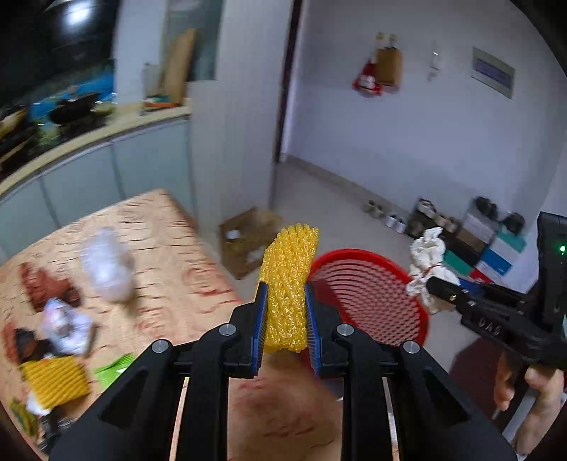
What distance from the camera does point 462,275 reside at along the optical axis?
4.158ft

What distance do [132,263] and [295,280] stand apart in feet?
0.895

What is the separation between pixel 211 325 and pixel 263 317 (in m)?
0.164

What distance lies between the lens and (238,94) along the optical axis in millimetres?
700

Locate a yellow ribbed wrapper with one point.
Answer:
(53, 383)

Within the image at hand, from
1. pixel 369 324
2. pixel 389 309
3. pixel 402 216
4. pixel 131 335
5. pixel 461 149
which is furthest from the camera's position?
pixel 402 216

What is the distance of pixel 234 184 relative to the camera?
96.2 cm

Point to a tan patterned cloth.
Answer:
[166,248]

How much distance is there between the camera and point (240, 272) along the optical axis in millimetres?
1066

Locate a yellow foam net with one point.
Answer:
(289, 280)

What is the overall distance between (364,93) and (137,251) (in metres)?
1.955

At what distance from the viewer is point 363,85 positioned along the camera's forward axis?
54.19 inches

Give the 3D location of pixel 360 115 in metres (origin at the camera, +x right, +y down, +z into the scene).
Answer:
(0.672, -1.051, 1.621)

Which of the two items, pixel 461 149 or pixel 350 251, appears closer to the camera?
pixel 350 251

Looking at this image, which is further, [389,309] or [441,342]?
[441,342]

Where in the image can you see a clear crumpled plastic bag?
[106,264]

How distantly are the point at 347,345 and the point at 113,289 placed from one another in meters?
0.242

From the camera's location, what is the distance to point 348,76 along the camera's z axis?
1.484 m

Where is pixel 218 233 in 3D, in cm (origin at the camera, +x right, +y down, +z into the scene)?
(-31.7, -0.9, 104.5)

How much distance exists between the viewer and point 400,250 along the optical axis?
1427 mm

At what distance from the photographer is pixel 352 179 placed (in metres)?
1.989
